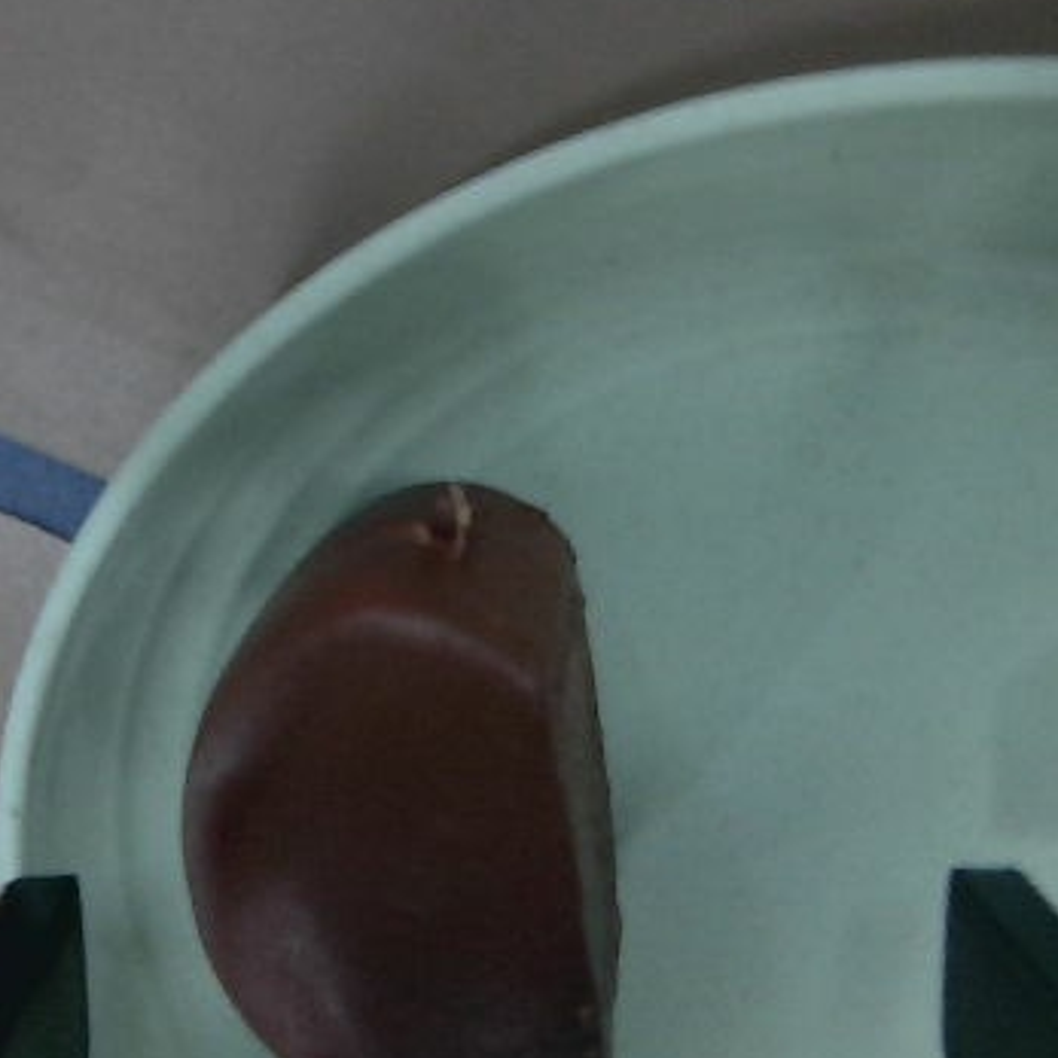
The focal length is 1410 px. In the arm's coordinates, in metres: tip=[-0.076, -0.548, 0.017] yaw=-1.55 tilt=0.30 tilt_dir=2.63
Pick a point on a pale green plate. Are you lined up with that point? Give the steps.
Pale green plate: at (925, 394)
Spot straight below the gripper: (504, 904)
Offset right in the picture ≈ 0.042 m
Offset up in the picture ≈ 0.059 m
Picture right, in the arm's axes = (cos(yaw), sin(yaw)) = (cos(-1.55), sin(-1.55)) = (0.021, -1.000)
Picture up, in the arm's axes = (-sin(yaw), cos(yaw)) = (1.000, 0.021)
Move = offset right × picture right + offset up × picture up = 0.042 × (0.021, -1.000) + 0.059 × (1.000, 0.021) = (0.060, -0.041) m
Goal = tip + move = (-0.076, -0.548) + (0.060, -0.041) = (-0.016, -0.589) m
Length of the move = √(0.060² + (-0.041)²) = 0.073 m
Lined up (within 0.02 m)? 0.073 ≥ 0.02, so no
